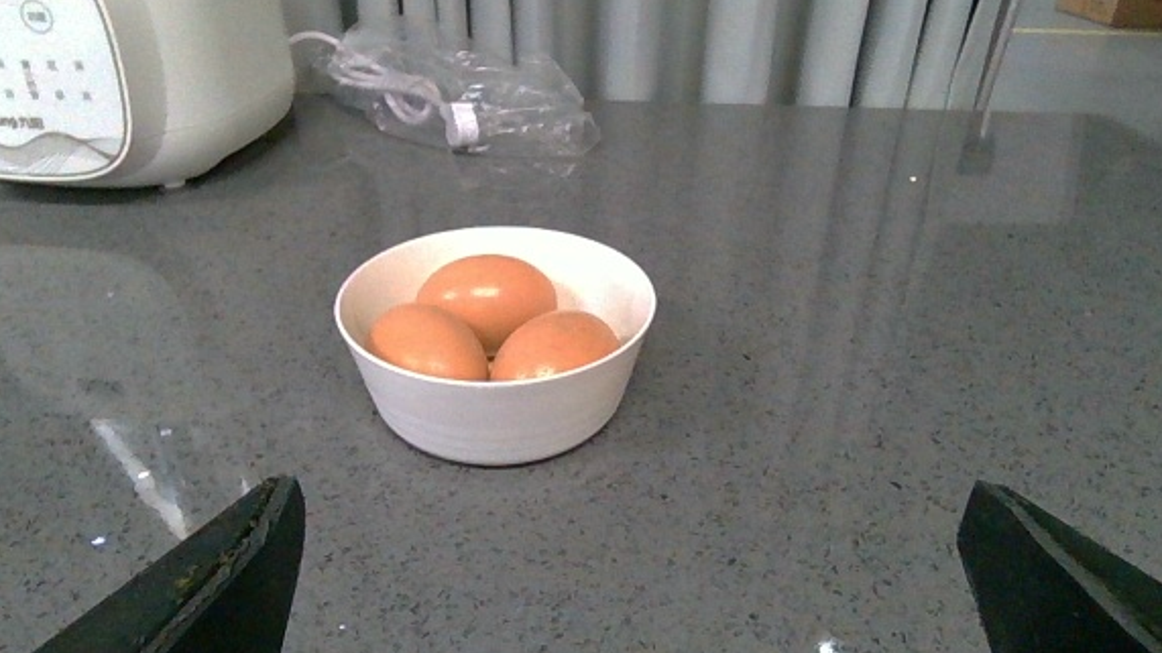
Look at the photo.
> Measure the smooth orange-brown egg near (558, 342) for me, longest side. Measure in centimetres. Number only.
4.4
